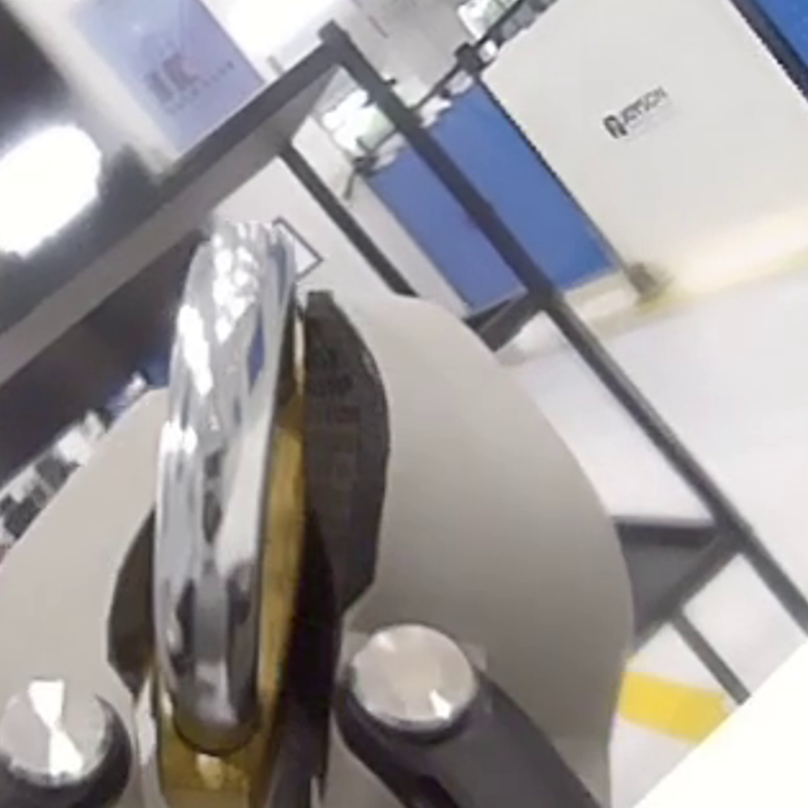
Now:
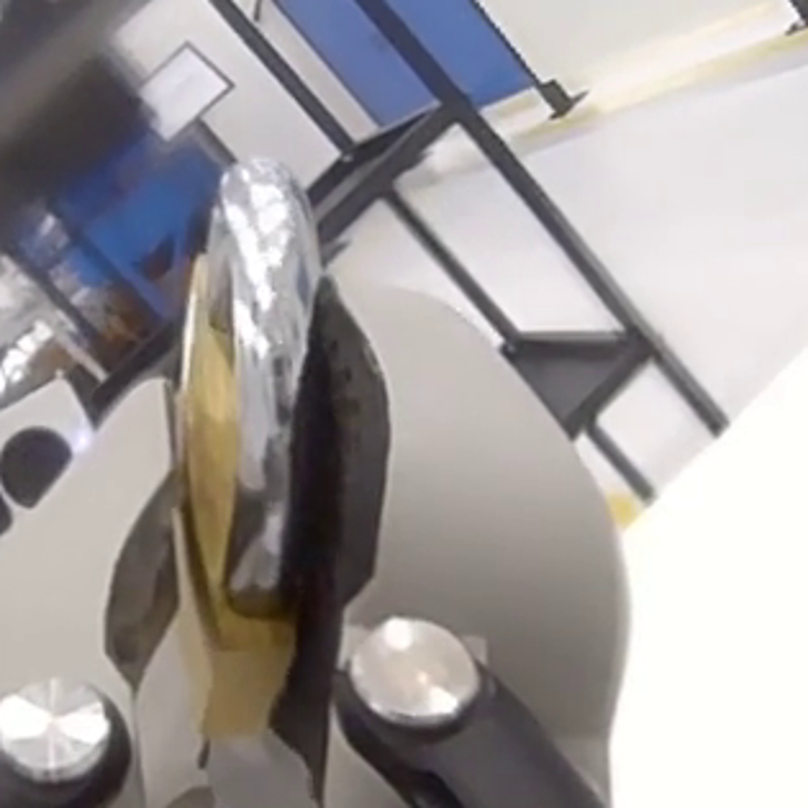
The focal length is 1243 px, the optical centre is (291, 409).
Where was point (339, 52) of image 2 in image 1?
[429, 234]
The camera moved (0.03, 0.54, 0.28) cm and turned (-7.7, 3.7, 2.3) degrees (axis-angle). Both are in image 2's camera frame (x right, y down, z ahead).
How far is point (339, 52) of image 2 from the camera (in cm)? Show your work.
Match in image 1: (429, 234)
Lens distortion: small
Corrected for the turn = (429, 234) rotated by (7.7, -3.7, -2.3) degrees = (340, 57)
Disparity in y = 57 - 52 = 5 px, too small to triangulate
Depth by eye ≈ 476.1 cm
